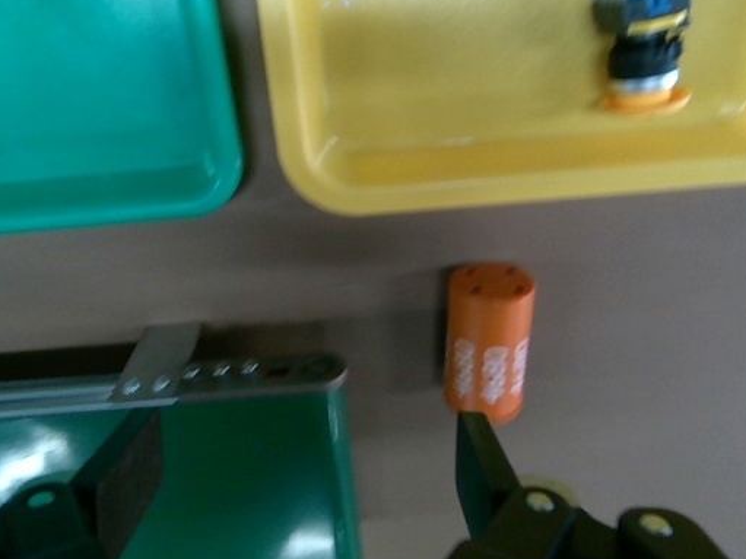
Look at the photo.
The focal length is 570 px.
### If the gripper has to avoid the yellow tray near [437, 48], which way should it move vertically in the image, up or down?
down

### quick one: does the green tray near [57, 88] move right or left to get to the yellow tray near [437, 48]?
right

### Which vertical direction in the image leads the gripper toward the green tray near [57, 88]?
up

